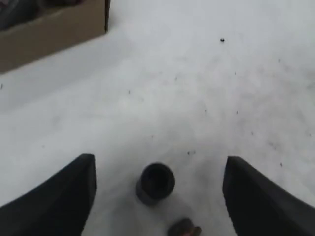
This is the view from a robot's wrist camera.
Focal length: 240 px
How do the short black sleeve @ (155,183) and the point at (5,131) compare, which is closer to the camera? the short black sleeve @ (155,183)
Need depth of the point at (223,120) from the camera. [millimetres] roughly 180 mm
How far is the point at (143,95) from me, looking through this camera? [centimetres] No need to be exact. roughly 18 cm
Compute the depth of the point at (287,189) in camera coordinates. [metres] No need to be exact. roughly 0.17 m
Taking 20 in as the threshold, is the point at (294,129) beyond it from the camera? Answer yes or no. no
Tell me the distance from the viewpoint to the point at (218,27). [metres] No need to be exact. roughly 0.22 m
